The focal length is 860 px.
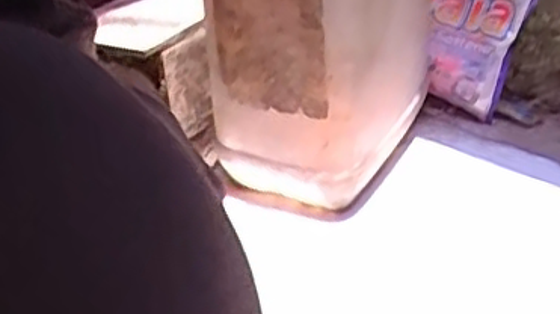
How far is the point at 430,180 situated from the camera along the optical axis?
69.0cm

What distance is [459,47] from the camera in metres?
0.646

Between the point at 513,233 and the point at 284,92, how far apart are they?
24.7cm

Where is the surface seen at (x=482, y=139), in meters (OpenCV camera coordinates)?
(0.155, -0.013, 0.647)

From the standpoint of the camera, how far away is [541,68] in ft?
2.137

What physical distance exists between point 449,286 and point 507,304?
0.183 ft

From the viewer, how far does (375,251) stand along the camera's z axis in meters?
0.787

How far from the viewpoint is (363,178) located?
58.3cm

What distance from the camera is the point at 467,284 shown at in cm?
73.9

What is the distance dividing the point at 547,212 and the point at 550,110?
3.80 inches

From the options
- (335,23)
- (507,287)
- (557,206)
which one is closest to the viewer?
(335,23)

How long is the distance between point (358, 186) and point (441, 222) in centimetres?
16.1

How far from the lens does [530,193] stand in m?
0.625

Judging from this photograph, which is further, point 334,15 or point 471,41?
point 471,41

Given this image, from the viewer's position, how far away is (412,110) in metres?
0.634

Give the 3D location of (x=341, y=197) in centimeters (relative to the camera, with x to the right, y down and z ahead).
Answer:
(4.1, 2.7, 57.3)

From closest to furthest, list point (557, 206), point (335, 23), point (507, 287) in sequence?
point (335, 23) < point (557, 206) < point (507, 287)

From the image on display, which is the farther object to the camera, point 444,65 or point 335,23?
point 444,65

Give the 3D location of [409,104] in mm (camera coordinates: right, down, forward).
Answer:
(94, -38, 620)

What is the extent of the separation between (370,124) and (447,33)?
0.450 ft

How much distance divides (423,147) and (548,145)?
10.0cm

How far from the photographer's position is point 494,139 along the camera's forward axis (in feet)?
2.139

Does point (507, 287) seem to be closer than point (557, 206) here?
No
